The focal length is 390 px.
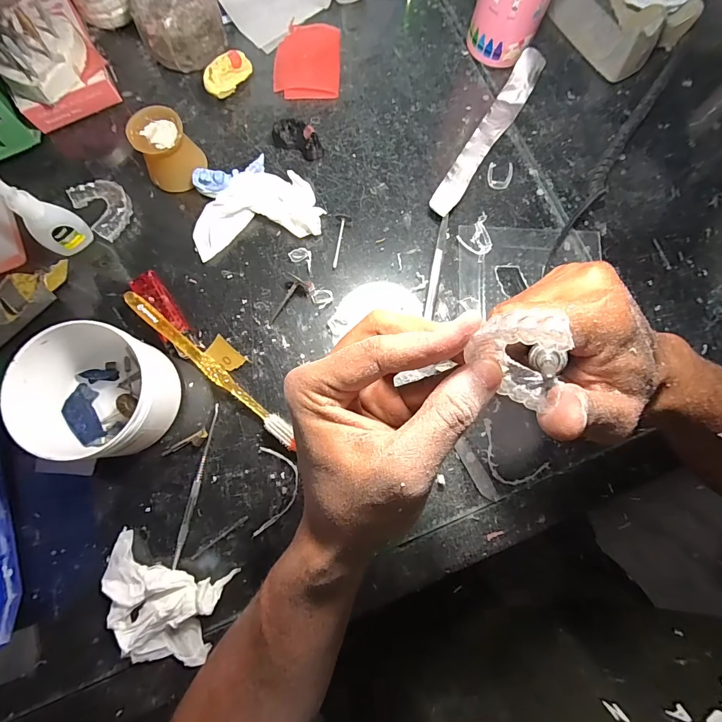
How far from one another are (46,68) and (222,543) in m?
0.407

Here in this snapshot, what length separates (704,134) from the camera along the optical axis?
0.376m

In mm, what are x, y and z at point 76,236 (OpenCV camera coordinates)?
(-239, -105, 325)

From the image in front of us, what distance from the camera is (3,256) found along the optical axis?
0.319 metres

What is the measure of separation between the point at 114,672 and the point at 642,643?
0.380 metres

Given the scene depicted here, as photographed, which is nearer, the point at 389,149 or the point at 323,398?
the point at 323,398

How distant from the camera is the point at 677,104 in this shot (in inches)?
15.14

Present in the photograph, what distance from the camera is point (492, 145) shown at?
14.39 inches

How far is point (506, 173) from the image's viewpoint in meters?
0.362

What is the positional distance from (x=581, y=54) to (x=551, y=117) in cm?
8.1

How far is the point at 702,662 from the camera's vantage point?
24.8 cm

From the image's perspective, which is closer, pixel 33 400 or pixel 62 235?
pixel 33 400

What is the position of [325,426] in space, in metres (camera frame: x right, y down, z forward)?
(-0.016, 0.030, 0.175)

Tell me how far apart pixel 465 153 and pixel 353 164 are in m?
0.106

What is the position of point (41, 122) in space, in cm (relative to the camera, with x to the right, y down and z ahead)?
(-28.8, -21.4, 34.8)

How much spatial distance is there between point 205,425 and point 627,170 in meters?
0.449

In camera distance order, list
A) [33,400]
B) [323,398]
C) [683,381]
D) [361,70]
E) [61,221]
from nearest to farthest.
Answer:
[323,398] → [683,381] → [33,400] → [61,221] → [361,70]

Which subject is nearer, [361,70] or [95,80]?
[95,80]

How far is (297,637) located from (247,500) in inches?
4.62

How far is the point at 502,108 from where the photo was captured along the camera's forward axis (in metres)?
0.376

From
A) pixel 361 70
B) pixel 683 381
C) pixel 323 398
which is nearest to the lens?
pixel 323 398

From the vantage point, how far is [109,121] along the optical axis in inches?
14.46

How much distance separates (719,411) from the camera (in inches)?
8.93
